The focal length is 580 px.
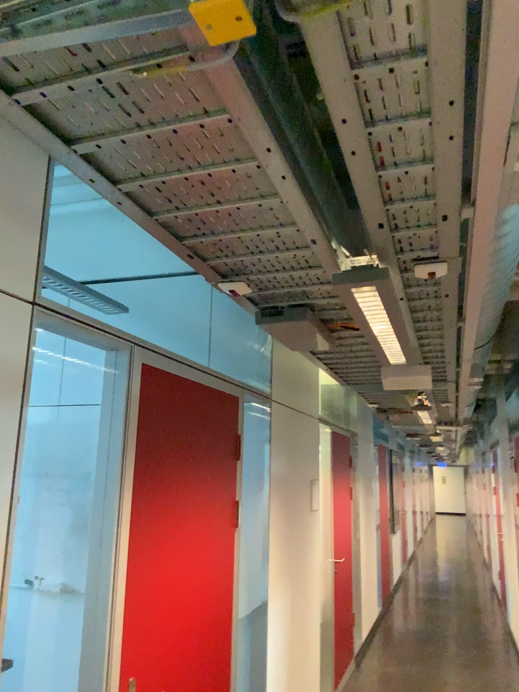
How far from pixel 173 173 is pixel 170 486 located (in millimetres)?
1229

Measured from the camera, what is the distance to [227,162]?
1.10 m

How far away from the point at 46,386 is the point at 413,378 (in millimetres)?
2261

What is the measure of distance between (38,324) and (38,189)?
0.35m

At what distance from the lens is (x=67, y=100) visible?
914 mm

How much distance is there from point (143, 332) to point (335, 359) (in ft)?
4.12

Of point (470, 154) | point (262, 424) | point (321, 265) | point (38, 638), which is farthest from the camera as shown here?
point (38, 638)

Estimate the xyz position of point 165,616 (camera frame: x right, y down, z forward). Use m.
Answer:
(-0.31, 0.93, 1.93)

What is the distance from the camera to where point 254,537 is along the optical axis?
2910mm

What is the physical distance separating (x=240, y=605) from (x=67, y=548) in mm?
1373

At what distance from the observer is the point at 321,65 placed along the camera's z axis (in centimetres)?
81

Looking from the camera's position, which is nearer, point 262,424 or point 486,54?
point 486,54

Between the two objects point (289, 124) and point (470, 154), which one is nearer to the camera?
point (470, 154)

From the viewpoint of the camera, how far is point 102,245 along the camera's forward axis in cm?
380

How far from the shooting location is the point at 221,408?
8.41 feet

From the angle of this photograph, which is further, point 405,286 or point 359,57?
point 405,286

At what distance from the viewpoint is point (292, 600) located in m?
3.49

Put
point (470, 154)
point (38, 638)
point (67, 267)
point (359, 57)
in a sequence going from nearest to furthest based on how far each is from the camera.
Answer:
point (359, 57) → point (470, 154) → point (38, 638) → point (67, 267)

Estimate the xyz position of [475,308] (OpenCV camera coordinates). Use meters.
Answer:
(0.73, -0.10, 1.93)

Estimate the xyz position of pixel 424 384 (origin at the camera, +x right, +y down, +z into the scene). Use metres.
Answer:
(0.90, 0.25, 3.12)

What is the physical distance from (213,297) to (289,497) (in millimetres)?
1322

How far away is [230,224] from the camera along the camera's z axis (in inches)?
53.8

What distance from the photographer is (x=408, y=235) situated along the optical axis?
1401 mm
